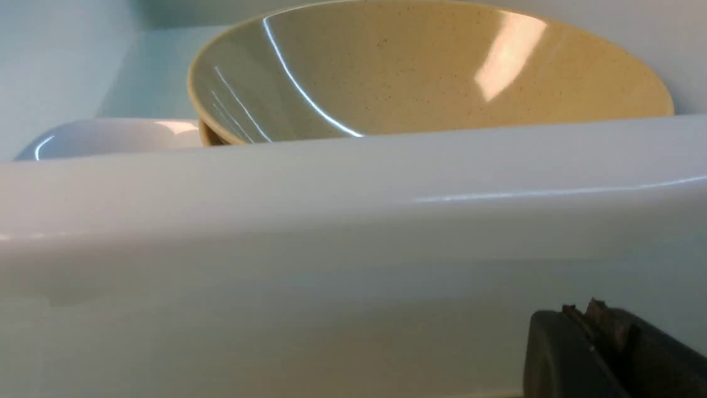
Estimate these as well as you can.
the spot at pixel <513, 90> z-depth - 33.9 cm
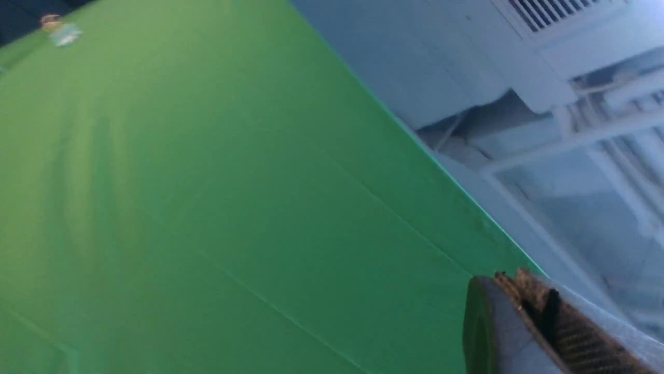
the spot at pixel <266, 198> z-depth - 44.1 cm
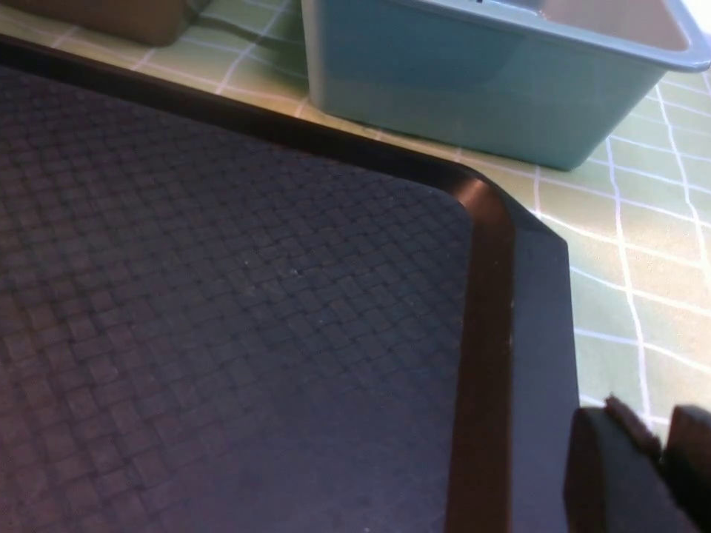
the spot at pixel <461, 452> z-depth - 25.6 cm
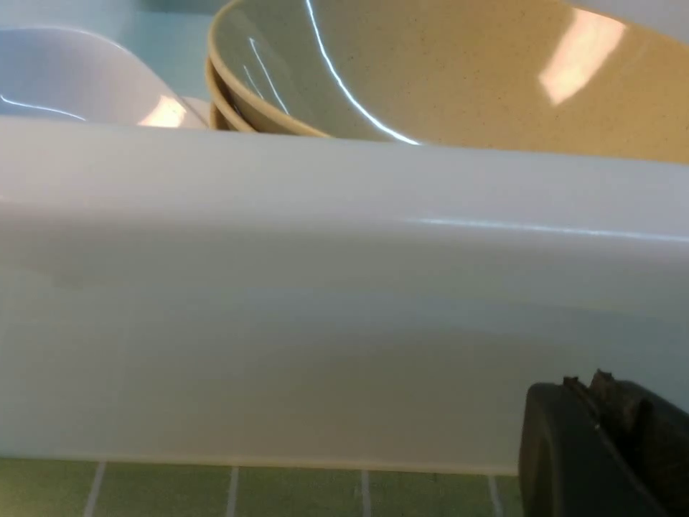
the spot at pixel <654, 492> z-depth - 8.7 cm
